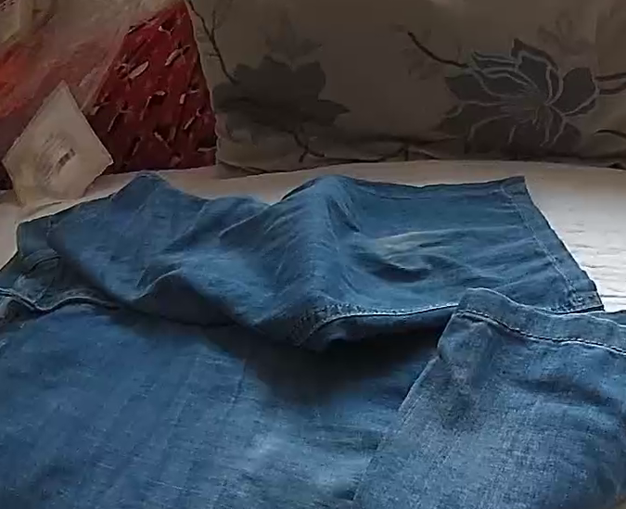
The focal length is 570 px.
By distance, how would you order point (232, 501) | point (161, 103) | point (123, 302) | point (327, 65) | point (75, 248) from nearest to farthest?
point (232, 501)
point (123, 302)
point (75, 248)
point (327, 65)
point (161, 103)

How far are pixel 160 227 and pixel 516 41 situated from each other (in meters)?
0.379

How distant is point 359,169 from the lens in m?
0.632

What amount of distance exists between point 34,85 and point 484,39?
690 mm

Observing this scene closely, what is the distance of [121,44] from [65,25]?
0.618 ft

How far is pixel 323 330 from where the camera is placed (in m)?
0.297

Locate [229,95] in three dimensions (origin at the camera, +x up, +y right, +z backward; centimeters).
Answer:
(19.3, -10.6, -66.8)

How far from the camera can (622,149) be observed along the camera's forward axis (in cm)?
55.5

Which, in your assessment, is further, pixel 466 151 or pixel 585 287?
pixel 466 151

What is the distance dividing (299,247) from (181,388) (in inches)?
4.28

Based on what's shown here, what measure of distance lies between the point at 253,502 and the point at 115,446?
96 mm

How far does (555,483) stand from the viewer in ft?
0.671

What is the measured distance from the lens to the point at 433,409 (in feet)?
0.839

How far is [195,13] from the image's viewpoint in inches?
24.47

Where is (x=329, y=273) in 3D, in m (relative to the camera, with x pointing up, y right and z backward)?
(-0.011, 0.010, -0.328)

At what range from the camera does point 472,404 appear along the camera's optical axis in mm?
251

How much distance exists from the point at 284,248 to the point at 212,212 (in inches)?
3.53

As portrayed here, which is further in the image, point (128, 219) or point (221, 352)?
point (128, 219)

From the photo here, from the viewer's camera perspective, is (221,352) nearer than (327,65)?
Yes

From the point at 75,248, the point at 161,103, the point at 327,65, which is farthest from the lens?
the point at 161,103

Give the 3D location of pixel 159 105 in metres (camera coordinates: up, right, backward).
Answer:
(0.219, -0.226, -0.788)

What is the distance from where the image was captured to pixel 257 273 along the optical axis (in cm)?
36.7

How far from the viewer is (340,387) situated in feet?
0.991
